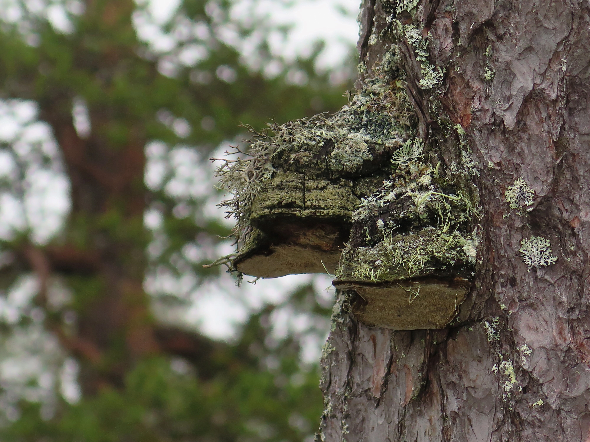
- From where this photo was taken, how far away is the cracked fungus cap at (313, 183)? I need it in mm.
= 456
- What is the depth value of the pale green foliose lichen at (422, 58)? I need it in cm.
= 42.8
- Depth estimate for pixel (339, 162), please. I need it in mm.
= 456
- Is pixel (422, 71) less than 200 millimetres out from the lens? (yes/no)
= No.
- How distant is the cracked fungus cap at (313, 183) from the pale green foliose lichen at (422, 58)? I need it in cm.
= 9.1
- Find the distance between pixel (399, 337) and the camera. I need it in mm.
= 468
